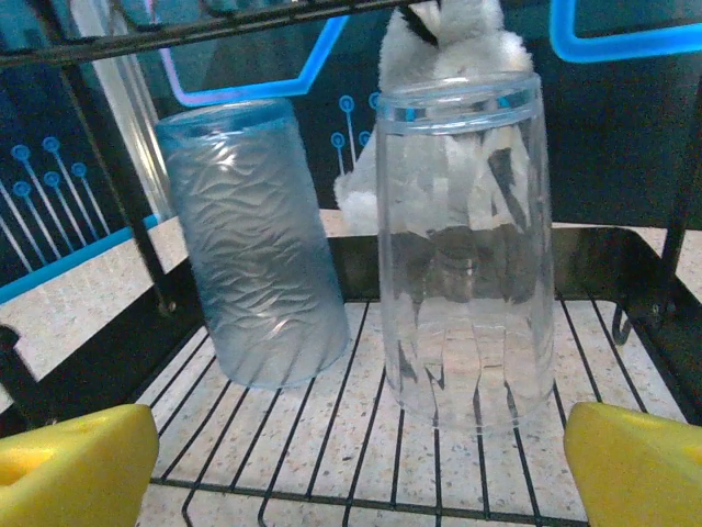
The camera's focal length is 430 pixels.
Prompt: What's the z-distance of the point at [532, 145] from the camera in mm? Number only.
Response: 157

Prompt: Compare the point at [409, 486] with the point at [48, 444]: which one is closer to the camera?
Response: point at [48, 444]

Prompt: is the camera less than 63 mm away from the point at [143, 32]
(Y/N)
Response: N.

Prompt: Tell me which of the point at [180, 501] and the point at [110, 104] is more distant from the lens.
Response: point at [110, 104]

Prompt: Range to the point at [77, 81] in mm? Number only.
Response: 211

